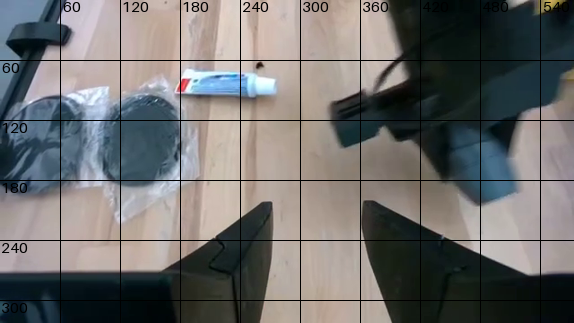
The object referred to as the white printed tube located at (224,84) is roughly 4.1 inches long.
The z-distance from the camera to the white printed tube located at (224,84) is 11.4 inches.
